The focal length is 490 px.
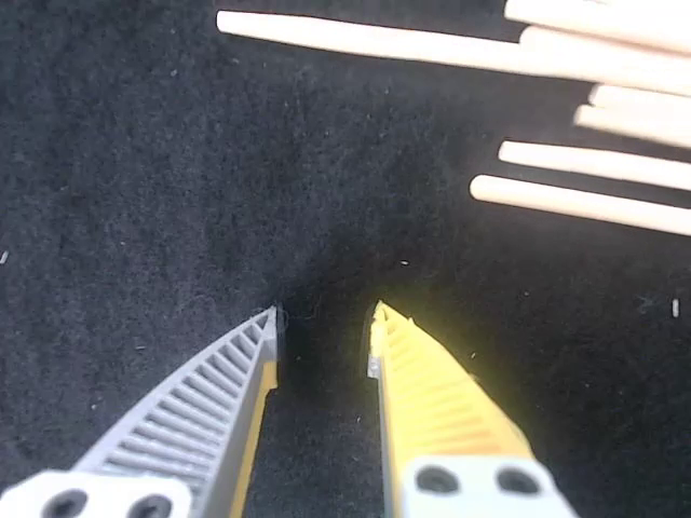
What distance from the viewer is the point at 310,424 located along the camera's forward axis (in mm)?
107

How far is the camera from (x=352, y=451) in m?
0.108

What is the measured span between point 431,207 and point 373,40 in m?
0.033

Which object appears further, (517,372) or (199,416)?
(517,372)

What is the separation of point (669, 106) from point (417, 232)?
5.2 cm

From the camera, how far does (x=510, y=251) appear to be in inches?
3.83

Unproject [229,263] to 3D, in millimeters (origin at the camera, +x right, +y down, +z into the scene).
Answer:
(-24, 1, 100)

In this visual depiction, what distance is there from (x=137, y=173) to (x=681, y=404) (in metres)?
0.122

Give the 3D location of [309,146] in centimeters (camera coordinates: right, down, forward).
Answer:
(-0.7, -2.2, 9.4)

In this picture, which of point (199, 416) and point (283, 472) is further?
point (283, 472)

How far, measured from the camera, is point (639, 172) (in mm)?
93

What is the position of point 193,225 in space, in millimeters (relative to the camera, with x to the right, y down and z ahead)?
(-31, -7, 98)

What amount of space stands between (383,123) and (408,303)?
3.6cm

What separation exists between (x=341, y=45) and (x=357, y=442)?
82 mm

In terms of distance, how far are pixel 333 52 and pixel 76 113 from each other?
5.1 cm

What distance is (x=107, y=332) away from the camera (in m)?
0.104

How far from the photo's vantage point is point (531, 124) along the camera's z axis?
0.302ft

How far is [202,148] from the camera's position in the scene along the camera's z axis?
0.311 feet

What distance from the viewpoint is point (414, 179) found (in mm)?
95

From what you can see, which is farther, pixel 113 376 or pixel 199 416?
pixel 113 376

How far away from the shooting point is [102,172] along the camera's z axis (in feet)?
0.317
